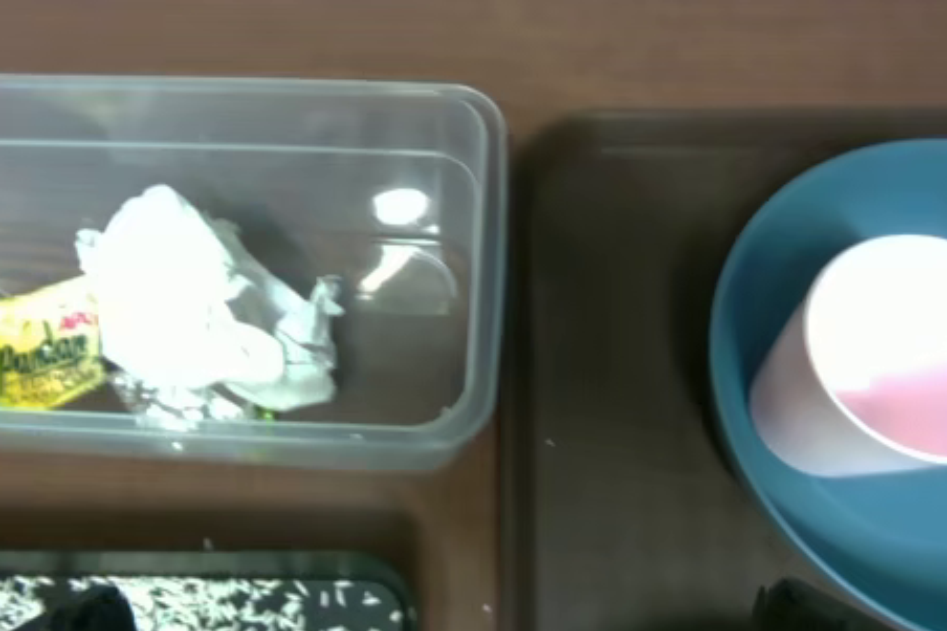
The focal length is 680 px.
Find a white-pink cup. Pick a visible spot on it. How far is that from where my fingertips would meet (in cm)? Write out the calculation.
Where the fingertips would meet: at (431, 619), depth ≈ 9.5 cm
White-pink cup: at (910, 380), depth ≈ 26.2 cm
Ahead = object depth - fingertip depth = 26.2 - 9.5 = 16.7 cm
Right of the fingertips ≈ 18.4 cm
Down from the fingertips ≈ -3.3 cm
Total distance = √(ahead² + right² + down²) = √(16.7² + 18.4² + (-3.3)²) = 25.1 cm
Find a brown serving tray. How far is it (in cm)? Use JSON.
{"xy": [646, 548], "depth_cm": 28.0}
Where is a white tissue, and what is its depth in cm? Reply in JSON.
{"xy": [208, 325], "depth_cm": 25.2}
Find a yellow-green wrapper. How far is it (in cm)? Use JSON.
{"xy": [21, 338], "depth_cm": 30.6}
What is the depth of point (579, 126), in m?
0.338
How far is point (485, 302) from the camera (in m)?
0.214
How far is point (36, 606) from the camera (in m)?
0.284
